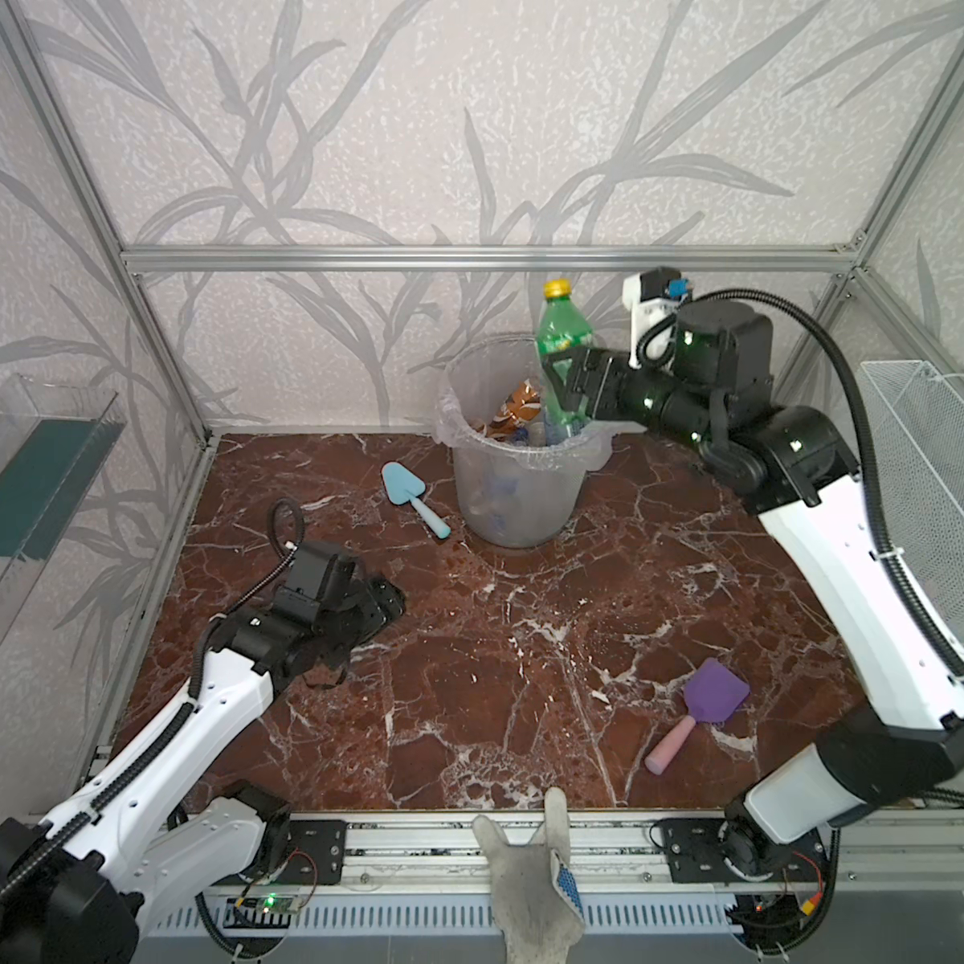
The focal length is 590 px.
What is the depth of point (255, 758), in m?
0.828
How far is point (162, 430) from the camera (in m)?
1.150
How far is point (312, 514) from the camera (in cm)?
111.0
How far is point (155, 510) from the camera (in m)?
1.120
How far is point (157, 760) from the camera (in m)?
0.450
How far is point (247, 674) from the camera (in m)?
0.520
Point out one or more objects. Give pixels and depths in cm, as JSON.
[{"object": "aluminium front rail", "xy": [392, 847], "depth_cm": 76.8}]
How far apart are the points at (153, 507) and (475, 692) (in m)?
0.694
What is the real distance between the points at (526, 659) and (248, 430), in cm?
75.7
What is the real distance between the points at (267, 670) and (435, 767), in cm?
39.8
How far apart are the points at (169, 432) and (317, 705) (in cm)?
64.3
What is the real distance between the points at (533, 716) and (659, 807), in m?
0.200
